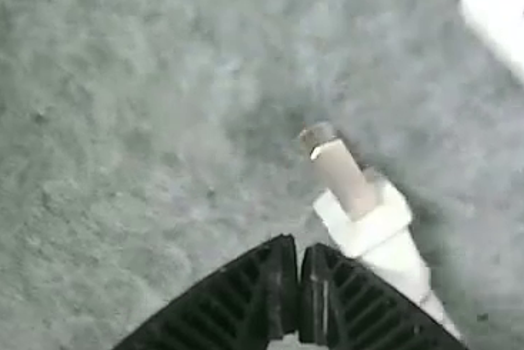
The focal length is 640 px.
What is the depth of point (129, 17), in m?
0.134
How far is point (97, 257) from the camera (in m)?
0.163
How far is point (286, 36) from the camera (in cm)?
12.6
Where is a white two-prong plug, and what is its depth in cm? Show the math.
Pixel: (364, 213)
Endpoints: (355, 259), (409, 206)
Apparent span = √((409 - 355)² + (259 - 206)²) = 76 px
True span ≈ 1.4 cm
Depth = focal length · true span / apparent span = 640 · 1.4 / 76 = 11.8 cm
